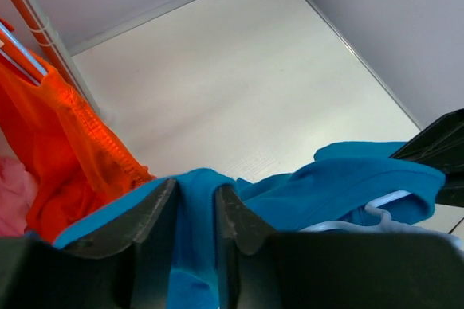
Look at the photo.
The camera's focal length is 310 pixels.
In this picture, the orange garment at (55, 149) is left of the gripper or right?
From what I can see, left.
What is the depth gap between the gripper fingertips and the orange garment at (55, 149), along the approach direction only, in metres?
0.221 m forward.
